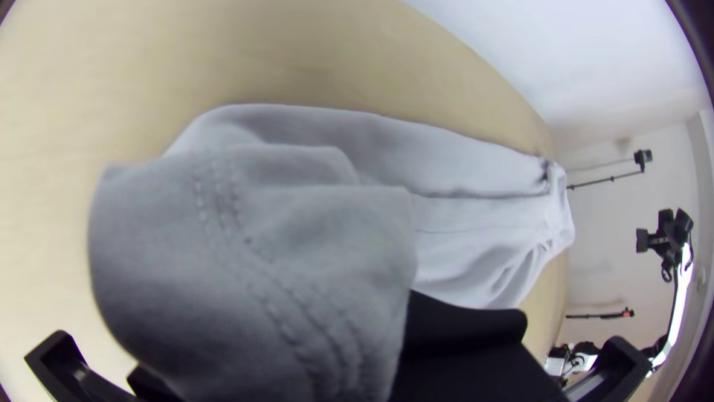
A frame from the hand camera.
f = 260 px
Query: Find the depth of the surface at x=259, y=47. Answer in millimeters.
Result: 120 millimetres
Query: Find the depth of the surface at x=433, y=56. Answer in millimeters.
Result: 219 millimetres
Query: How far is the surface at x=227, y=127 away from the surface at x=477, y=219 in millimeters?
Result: 161 millimetres
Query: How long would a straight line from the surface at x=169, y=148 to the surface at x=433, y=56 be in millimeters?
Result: 245 millimetres
